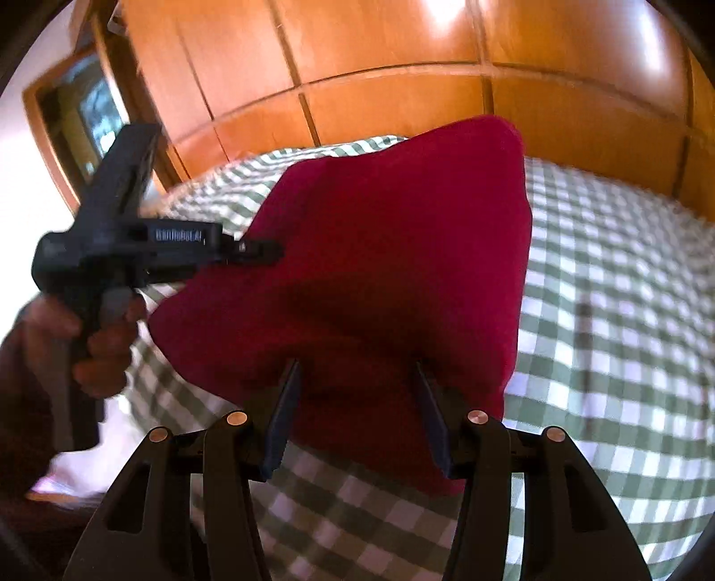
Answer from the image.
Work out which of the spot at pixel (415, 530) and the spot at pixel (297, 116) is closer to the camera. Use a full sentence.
Checking the spot at pixel (415, 530) against the spot at pixel (297, 116), the one with less depth is the spot at pixel (415, 530).
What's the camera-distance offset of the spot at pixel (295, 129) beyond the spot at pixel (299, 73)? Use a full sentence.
Along the optical axis, the spot at pixel (295, 129) is offset behind the spot at pixel (299, 73) by 13.4 cm.
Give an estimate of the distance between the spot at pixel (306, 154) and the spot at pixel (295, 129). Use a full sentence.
The 3D distance between the spot at pixel (306, 154) and the spot at pixel (295, 129) comes to 14.5 cm.
